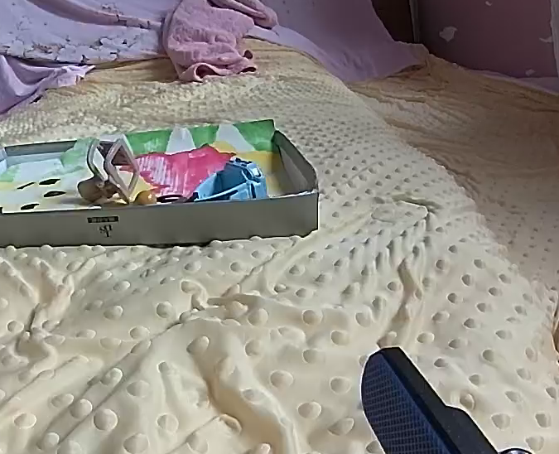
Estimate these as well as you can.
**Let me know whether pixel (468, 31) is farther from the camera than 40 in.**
yes

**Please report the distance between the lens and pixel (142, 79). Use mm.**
Close to 1363 mm.

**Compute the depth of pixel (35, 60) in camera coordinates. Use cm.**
About 135.3 cm.

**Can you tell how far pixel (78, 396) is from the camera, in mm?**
Approximately 225 mm.

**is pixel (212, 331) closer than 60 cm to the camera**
yes

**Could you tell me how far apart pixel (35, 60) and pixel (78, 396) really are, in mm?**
About 1420 mm, straight-line.

